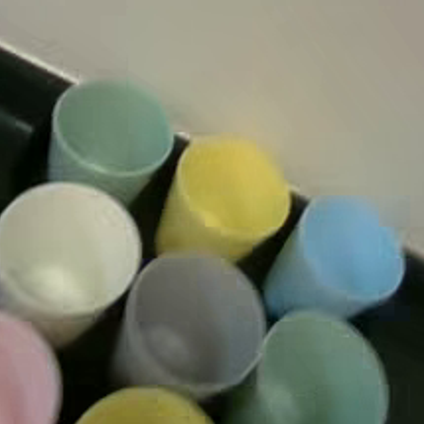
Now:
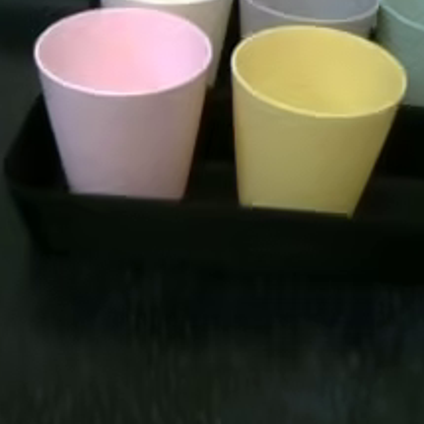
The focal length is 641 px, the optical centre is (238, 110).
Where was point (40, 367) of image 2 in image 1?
out of view
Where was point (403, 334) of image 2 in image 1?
out of view
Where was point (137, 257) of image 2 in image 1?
out of view
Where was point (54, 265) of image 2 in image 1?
out of view
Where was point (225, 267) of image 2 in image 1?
out of view
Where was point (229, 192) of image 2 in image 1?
out of view
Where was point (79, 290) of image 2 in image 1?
out of view
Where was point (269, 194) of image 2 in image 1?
out of view
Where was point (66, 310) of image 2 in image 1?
out of view
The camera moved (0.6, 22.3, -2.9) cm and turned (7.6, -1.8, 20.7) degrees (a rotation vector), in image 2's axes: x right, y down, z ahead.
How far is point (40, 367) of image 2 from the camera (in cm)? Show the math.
Match in image 1: out of view, so can't triangulate
Depth by eye ~ 24.5 cm
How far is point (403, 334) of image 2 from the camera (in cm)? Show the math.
Match in image 1: out of view, so can't triangulate
Depth by eye ~ 27.1 cm
